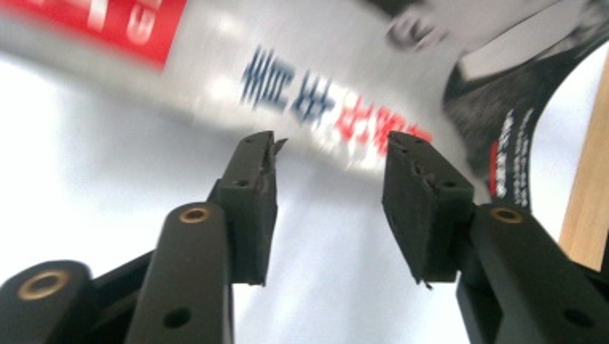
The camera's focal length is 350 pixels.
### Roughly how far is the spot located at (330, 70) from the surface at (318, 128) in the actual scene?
0.022 metres.

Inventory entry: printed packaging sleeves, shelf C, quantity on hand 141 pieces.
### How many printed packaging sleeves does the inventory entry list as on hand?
The entry lists 141 pieces on hand.

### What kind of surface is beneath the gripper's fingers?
A plain white surface

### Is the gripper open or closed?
The gripper is open, with a gap between its two fingers.

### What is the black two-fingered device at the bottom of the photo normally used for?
It is used for grasping and holding objects.

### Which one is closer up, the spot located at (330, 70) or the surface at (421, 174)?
The surface at (421, 174).

